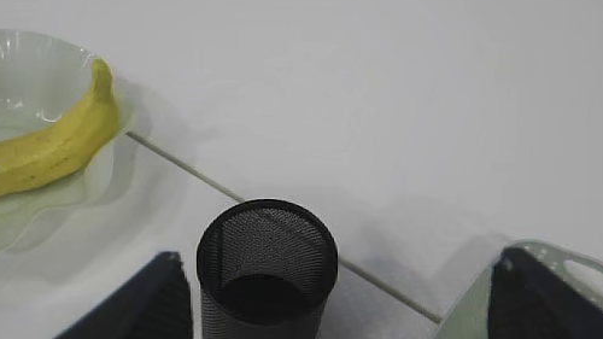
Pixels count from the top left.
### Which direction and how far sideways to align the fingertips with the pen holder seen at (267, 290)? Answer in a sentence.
The arm's lateral step to align the jaws with the pen holder seen at (267, 290) is 1.9 inches left.

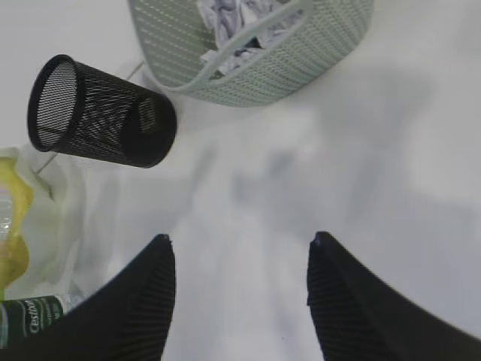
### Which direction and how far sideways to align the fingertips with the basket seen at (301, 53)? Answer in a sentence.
The arm's lateral step to align the jaws with the basket seen at (301, 53) is 1.6 inches right.

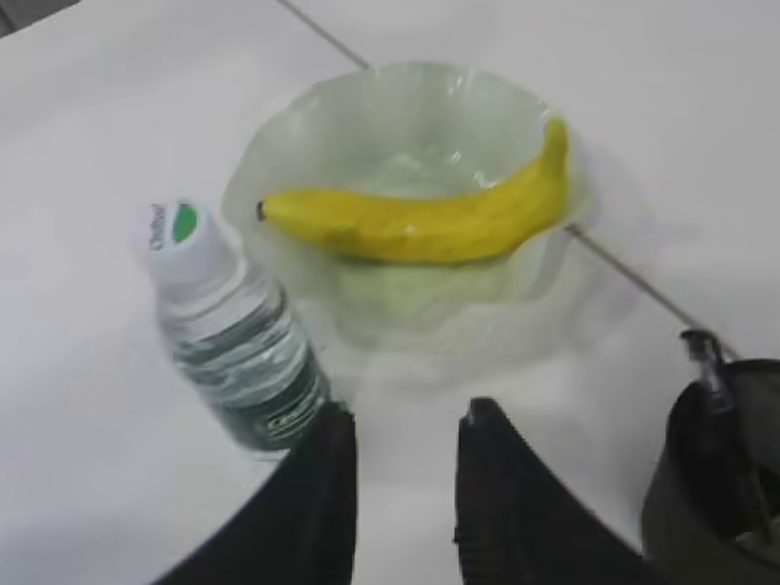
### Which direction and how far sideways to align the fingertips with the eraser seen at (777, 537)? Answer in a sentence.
The arm's lateral step to align the jaws with the eraser seen at (777, 537) is 6.7 inches right.

